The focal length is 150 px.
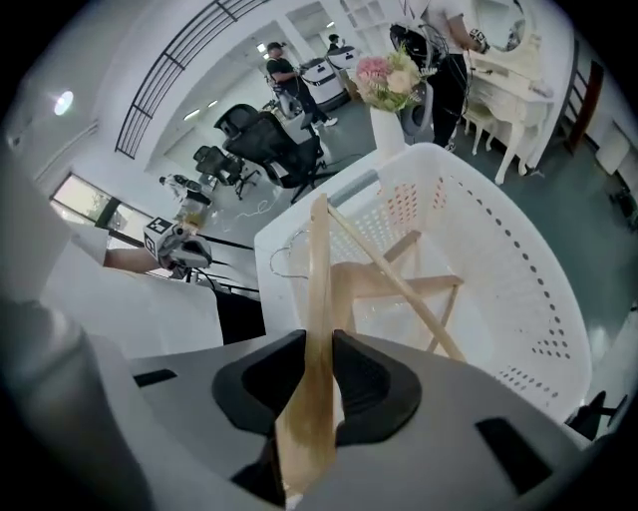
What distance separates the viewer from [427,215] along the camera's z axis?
0.26 m

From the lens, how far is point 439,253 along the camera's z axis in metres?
0.27

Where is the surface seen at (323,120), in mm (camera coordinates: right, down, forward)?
(64, -2641, 2312)

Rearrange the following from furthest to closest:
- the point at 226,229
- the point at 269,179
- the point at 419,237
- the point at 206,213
the point at 206,213
the point at 226,229
the point at 269,179
the point at 419,237

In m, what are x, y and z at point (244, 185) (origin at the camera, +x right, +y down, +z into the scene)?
(-1.594, -1.524, 2.810)

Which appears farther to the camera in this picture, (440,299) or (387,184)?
(440,299)

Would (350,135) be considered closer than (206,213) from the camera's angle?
Yes

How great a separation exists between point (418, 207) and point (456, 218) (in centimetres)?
7.7

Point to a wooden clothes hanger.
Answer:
[319,270]

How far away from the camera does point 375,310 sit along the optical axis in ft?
1.02

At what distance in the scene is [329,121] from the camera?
219.8 cm

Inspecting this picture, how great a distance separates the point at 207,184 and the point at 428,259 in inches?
229.70

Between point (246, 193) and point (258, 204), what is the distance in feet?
2.37

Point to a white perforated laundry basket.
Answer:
(518, 270)

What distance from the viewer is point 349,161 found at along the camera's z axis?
5.267ft

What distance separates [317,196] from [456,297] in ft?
1.66

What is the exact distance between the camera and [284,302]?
447 mm

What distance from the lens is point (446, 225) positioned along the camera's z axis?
213 millimetres

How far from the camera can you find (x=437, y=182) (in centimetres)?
17.6
